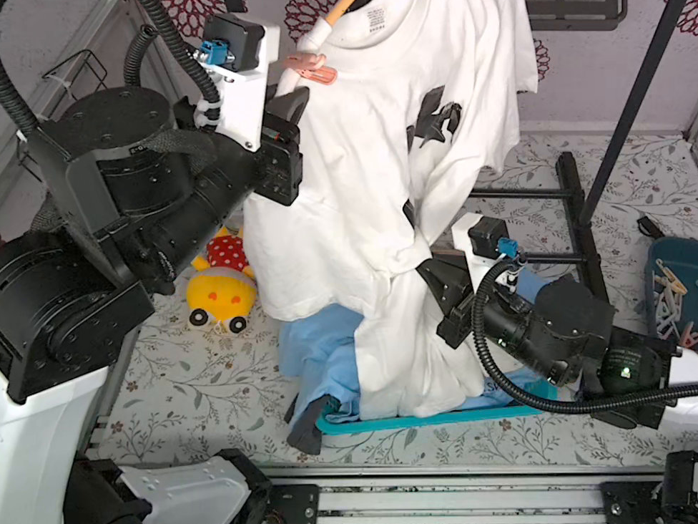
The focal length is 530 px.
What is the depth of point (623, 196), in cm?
113.5
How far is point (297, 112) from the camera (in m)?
0.470
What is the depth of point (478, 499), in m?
0.776
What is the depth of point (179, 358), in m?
0.901
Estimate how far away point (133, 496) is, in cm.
47.8
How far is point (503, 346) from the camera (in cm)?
54.0
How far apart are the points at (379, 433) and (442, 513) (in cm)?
14.2
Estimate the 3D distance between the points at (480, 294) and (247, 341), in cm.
55.6
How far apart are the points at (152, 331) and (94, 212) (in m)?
0.747
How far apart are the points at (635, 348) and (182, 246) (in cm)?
41.1
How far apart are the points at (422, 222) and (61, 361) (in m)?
0.393
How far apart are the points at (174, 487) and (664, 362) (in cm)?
49.3
